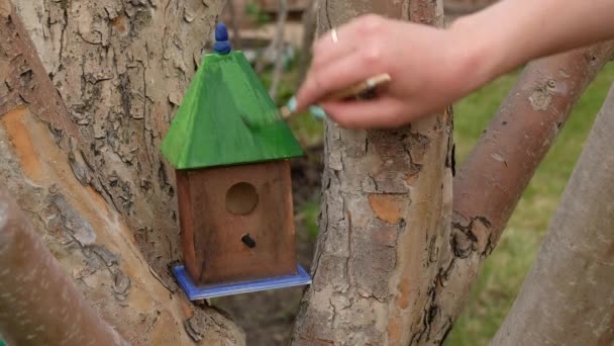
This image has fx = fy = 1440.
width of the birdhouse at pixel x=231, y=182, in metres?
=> 0.098
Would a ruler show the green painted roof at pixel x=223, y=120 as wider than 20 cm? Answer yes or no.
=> no
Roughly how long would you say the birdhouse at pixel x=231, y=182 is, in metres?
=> 0.230
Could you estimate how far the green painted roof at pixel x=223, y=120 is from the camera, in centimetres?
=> 121.4
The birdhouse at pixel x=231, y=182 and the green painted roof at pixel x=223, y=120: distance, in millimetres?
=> 62
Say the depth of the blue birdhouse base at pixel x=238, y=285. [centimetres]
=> 126.7
